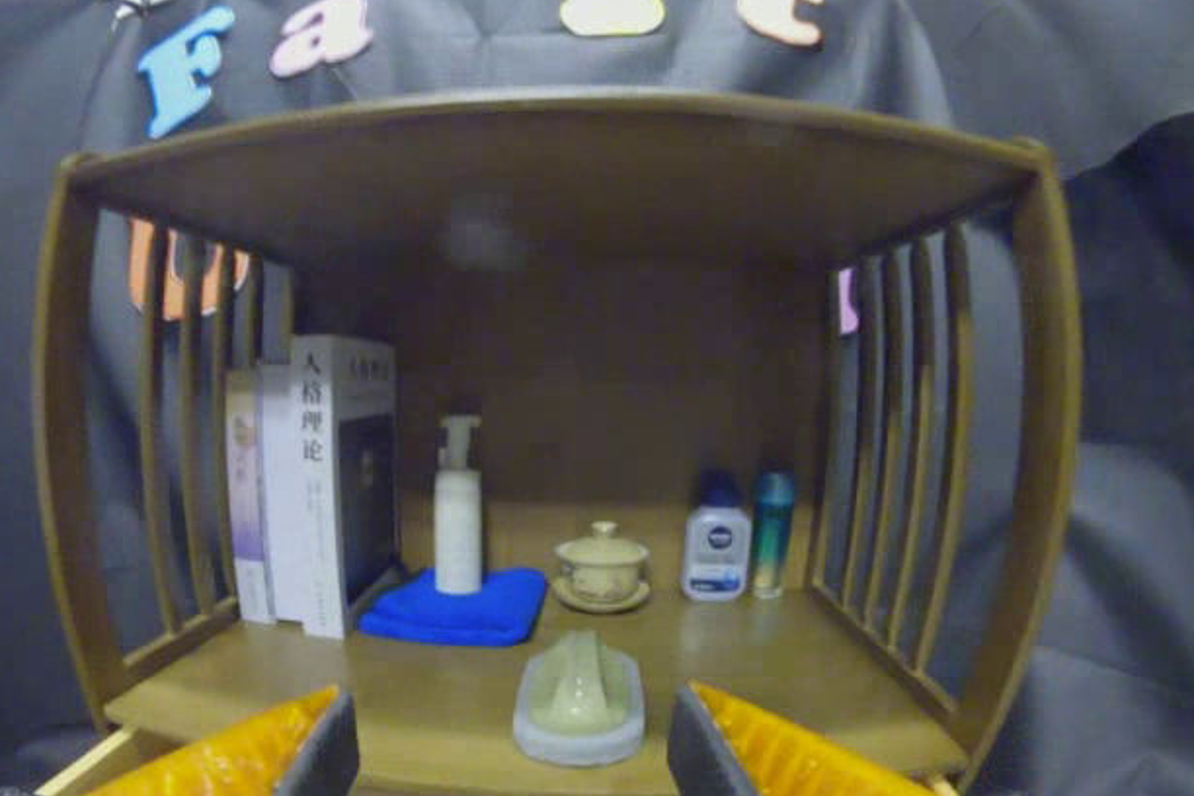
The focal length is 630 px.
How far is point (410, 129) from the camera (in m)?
0.27
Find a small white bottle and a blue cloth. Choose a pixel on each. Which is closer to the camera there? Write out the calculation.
Small white bottle: pixel (716, 523), depth ≈ 55.9 cm
Blue cloth: pixel (465, 621), depth ≈ 47.6 cm
Depths: 47.6 < 55.9
Closer to the camera: blue cloth
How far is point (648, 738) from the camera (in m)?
0.33
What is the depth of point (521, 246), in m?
0.53
